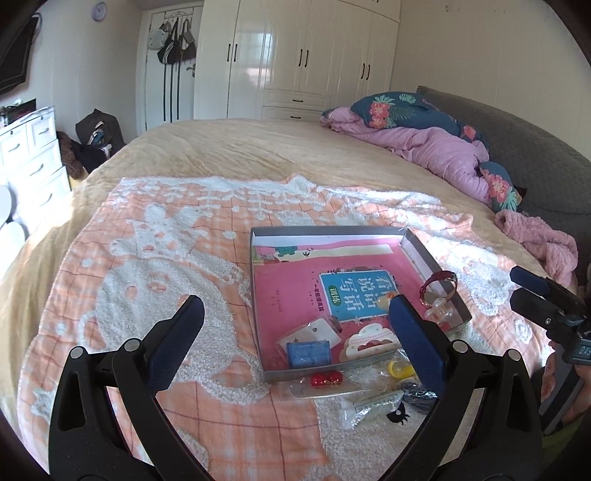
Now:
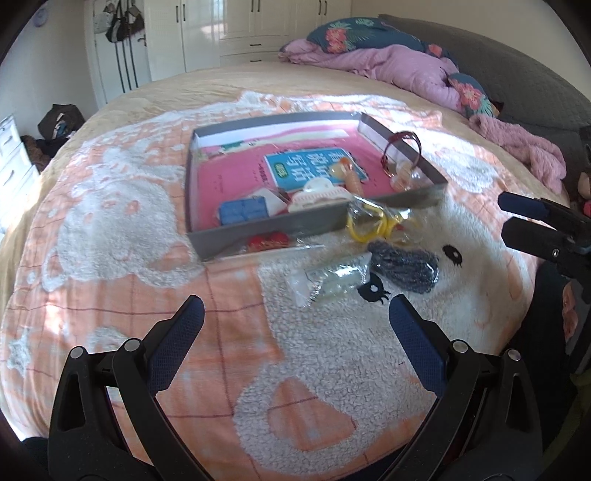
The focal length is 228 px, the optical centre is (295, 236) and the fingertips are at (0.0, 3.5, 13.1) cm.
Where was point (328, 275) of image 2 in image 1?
[370, 408]
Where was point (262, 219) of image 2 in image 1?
[326, 365]
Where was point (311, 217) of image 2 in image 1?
[363, 361]
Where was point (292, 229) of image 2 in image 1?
[345, 368]
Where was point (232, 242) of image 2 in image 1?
[297, 377]
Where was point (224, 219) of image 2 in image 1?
[294, 360]
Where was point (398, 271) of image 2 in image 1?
[421, 403]
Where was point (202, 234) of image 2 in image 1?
[276, 372]
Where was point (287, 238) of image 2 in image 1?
[341, 375]
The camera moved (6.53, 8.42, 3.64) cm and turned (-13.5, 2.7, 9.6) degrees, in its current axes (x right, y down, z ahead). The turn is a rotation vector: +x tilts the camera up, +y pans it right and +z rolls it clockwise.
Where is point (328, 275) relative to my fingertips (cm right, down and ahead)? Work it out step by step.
In image 1: (370, 408)
Lens distortion: too large to triangulate
Depth by eye: about 17.1 cm
Right of the camera = (x - centre x) * depth / focal length = (328 - 295) * 17.1 / 228 = 2.5 cm
Down from the camera = (y - centre y) * depth / focal length = (275 - 236) * 17.1 / 228 = 2.9 cm
From the fingertips = (right, down, depth) - fingertips = (2.5, 2.9, 17.1) - (0.0, 3.5, 13.1) = (2.5, -0.6, 4.0) cm
Between the fingers? no
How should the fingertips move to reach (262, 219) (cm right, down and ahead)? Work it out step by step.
In image 1: (326, 365)
Lens distortion: too large to triangulate
Depth by eye: about 18.3 cm
Right of the camera = (x - centre x) * depth / focal length = (262 - 295) * 18.3 / 228 = -2.6 cm
Down from the camera = (y - centre y) * depth / focal length = (219 - 236) * 18.3 / 228 = -1.4 cm
From the fingertips = (right, down, depth) - fingertips = (-2.6, -1.4, 18.3) - (0.0, 3.5, 13.1) = (-2.6, -4.9, 5.2) cm
Between the fingers? no
